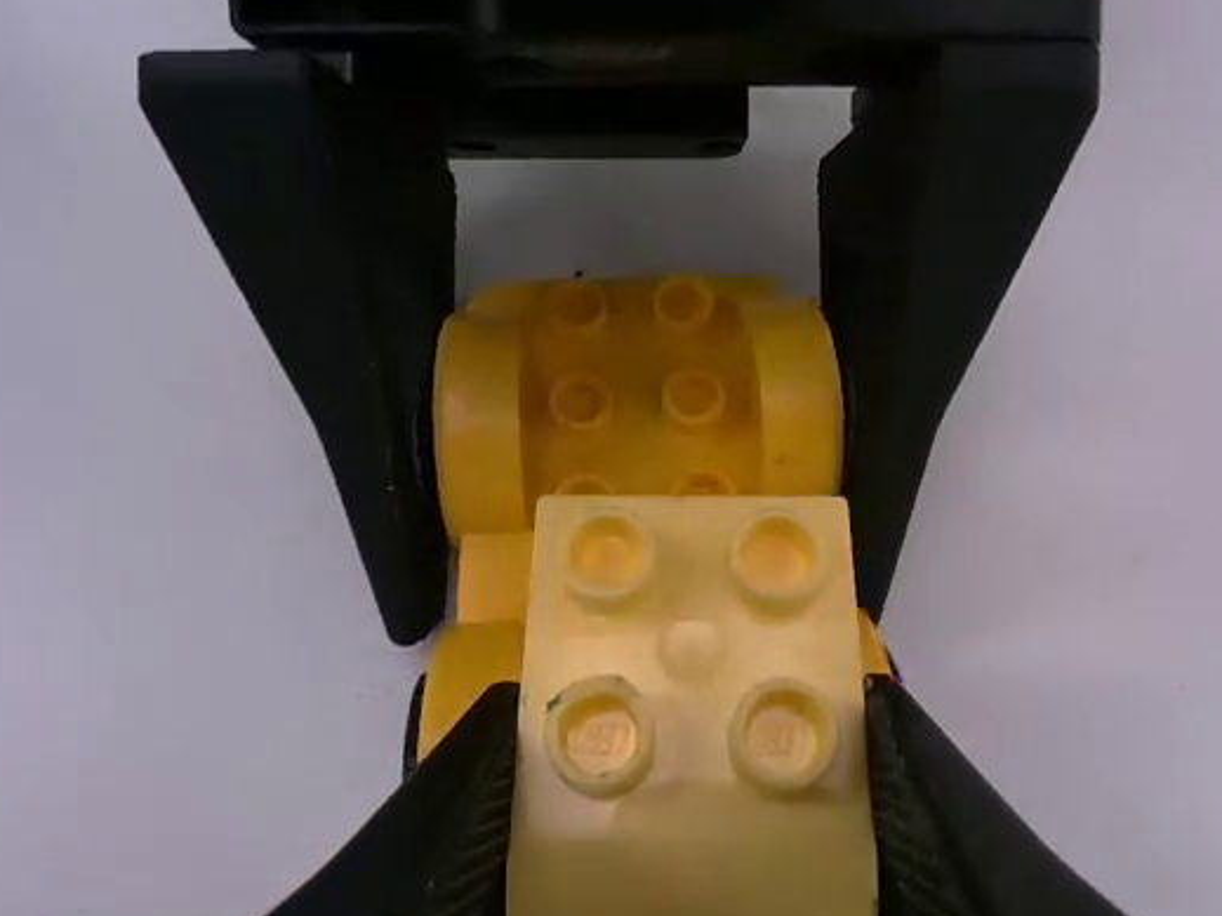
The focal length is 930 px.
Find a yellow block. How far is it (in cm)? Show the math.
Position in the image: (693, 782)
Endpoints: (521, 721), (862, 721)
Span in pixels = 862 - 521 = 341 px
Actual span ≈ 3.1 cm
Distance from the camera = focal length * actual span / span in pixels = 930 * 3.1 / 341 = 8.5 cm
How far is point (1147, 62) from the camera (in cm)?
20.5
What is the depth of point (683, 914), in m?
0.077
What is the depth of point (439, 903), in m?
0.061
